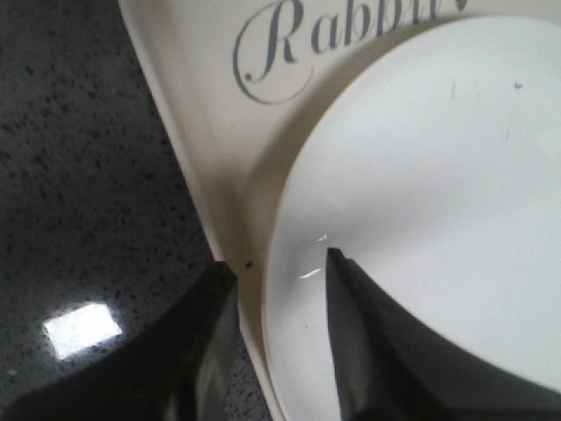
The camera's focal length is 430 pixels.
**From the camera's point of view, is pixel (256,70) or pixel (483,162) farther away? Reply in plain English.**
Of pixel (483,162) and pixel (256,70), the one sitting further away is pixel (483,162).

**How far from the camera would you say pixel (50,227) is? (in inches) No need to be exact. Reply in plain English.**
Pixel (50,227) is at a depth of 5 inches.

**Let me check the distance from pixel (256,70) to pixel (50,227). (in inches) No need to be exact. Reply in plain English.**
The 3D distance between pixel (256,70) and pixel (50,227) comes to 3 inches.

**Is the gap between the camera and pixel (102,65) smaller than 8 inches? Reply YES or NO.**
YES

**How far is pixel (374,114) from me, looking through this camera? (in inches) No need to be exact. Reply in plain English.**
The distance between the lens and pixel (374,114) is 6 inches.

**Can you tell how far pixel (171,170) is from the camera? (in inches) No need to be exact. Reply in plain English.**
The image puts pixel (171,170) at a depth of 6 inches.

**Judge whether pixel (301,405) lies more than 2.6 inches away from the camera. Reply YES or NO.**
YES

